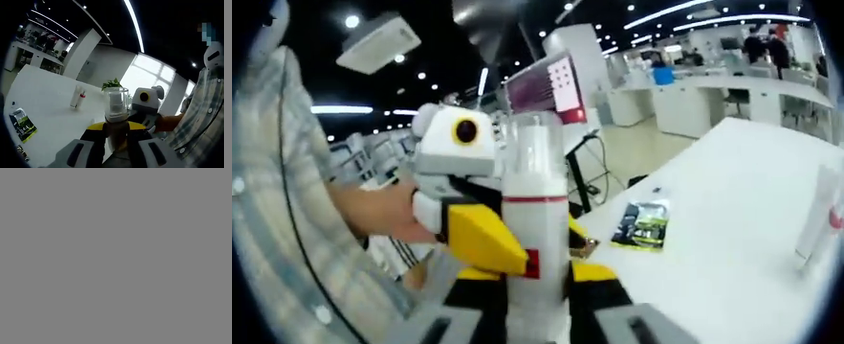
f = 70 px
Not the pixel distance, the real one: how far is the potted plant seen at (111,84) from pixel (153,108)? 1.10 metres
Need to know the nearer one: pixel (140,39) or the potted plant seen at (111,84). the potted plant seen at (111,84)
From where this photo was taken, how far away is pixel (77,116)? 0.42 metres
What depth would a depth sensor at the camera report for pixel (153,108)? 0.16 metres
is pixel (70,33) closer than 1.6 metres to the camera no
From the camera, how far is pixel (174,83)? 2.07 metres
